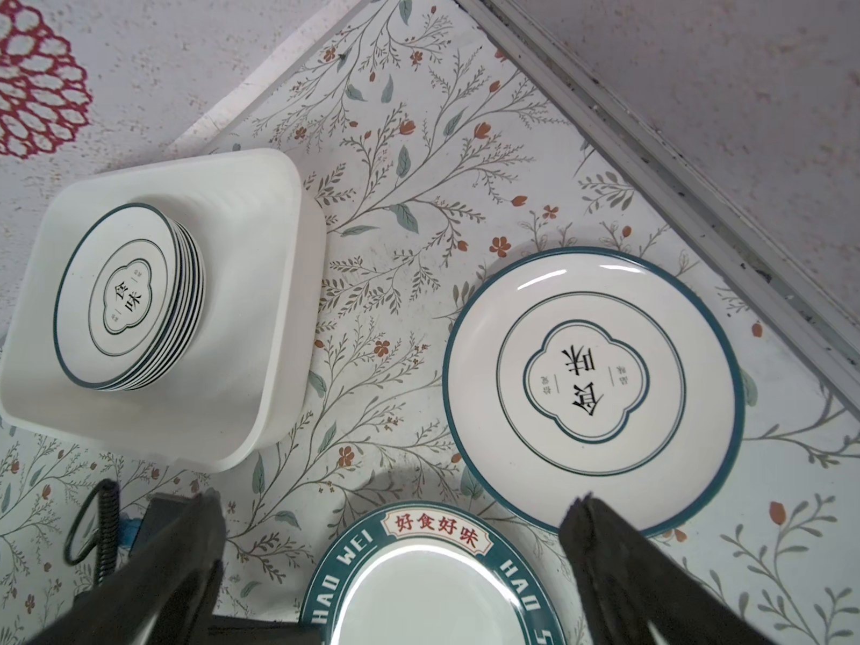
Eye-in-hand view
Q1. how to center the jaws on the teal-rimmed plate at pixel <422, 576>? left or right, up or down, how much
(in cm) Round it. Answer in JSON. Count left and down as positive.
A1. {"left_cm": -1, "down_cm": 19}

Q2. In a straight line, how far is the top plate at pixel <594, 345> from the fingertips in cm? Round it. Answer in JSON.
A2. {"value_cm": 22}

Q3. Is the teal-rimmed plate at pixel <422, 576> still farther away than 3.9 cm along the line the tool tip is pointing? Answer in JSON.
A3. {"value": true}

